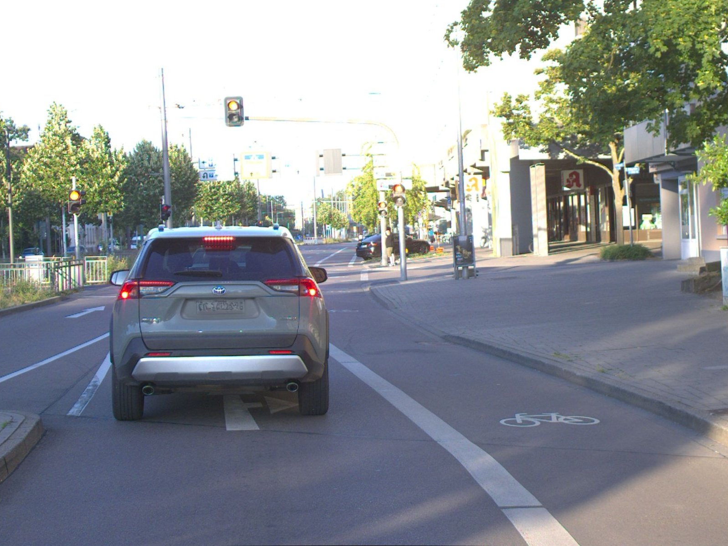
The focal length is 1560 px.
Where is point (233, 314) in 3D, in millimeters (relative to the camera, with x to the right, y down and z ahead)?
(-1036, 323, 12345)

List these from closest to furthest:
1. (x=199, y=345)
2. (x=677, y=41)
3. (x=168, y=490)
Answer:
(x=168, y=490)
(x=199, y=345)
(x=677, y=41)

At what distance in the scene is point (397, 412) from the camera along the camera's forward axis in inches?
547

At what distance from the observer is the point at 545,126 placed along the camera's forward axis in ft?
218

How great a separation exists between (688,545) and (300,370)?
4.93 m

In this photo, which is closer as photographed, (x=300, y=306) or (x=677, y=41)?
(x=300, y=306)

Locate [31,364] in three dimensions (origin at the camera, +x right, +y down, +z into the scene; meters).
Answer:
(-4.29, 1.17, 20.08)

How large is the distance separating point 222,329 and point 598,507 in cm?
429

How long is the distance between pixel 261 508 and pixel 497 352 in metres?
12.1

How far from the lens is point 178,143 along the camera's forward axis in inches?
3050

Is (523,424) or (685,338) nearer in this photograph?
(523,424)

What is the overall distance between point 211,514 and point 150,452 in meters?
2.73

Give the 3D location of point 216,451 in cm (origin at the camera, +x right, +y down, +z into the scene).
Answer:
(-107, 129, 1136)

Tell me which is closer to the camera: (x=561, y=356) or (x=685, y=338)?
(x=561, y=356)

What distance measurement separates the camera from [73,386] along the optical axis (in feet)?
55.3

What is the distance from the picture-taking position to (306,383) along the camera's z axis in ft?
40.8

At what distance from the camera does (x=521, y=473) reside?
10.1 meters

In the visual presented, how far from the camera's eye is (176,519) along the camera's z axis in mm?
8650

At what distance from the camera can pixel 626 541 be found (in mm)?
7961

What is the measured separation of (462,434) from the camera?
481 inches

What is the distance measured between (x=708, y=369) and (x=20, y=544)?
9166mm

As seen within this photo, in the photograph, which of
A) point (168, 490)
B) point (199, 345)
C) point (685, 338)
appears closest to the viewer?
point (168, 490)

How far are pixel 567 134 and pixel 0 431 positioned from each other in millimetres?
54108
